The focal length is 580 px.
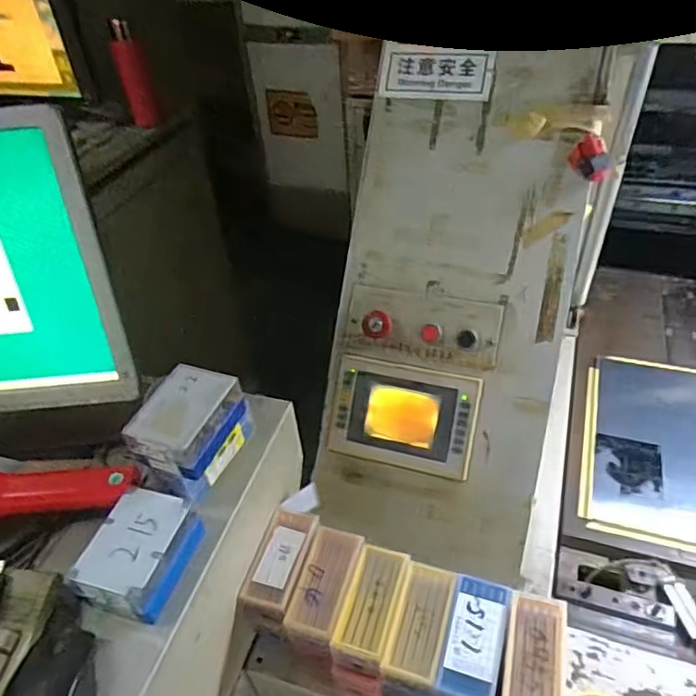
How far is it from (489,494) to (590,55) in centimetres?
56.3

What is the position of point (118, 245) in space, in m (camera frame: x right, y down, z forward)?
(-0.514, -0.229, 1.291)

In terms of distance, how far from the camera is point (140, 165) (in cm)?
131.1

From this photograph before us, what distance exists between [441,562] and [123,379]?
468 millimetres

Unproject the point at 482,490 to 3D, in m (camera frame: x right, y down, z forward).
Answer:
(0.176, 0.186, 0.757)

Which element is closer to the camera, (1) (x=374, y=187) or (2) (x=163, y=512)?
(2) (x=163, y=512)

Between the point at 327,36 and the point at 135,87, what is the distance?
1326 millimetres

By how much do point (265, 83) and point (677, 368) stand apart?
2.038m

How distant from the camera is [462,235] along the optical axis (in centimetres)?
76.4

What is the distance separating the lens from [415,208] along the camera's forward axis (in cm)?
78.4

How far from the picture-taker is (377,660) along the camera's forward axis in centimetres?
62.2

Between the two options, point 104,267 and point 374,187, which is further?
point 374,187

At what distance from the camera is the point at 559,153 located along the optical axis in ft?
2.381

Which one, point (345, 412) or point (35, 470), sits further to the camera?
point (345, 412)

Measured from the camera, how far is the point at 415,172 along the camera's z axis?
782mm

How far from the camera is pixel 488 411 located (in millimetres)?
752

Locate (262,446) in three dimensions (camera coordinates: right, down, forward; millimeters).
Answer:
(-106, 121, 712)

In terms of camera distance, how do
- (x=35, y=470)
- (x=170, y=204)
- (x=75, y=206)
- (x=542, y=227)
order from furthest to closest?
(x=170, y=204) → (x=542, y=227) → (x=35, y=470) → (x=75, y=206)

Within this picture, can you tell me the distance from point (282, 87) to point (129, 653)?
7.836ft

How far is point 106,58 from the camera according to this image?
1341mm

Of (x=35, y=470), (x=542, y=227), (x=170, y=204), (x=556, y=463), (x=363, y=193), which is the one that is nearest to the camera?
(x=35, y=470)

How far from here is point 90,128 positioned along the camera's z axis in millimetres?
1330

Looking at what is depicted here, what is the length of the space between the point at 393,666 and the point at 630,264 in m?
1.226
